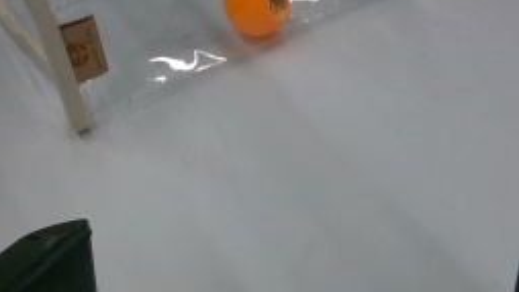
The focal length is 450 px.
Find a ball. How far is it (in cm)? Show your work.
Position in the image: (258, 1)
Edge pixels: (223, 3), (289, 3)
Apparent size = 289 - 223 = 66 px
True size ≈ 3.9 cm
Depth = focal length × true size / apparent size = 450 × 3.9 / 66 = 26.6 cm
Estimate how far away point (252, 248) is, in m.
0.203
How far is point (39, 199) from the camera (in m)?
0.222
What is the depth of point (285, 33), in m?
0.287
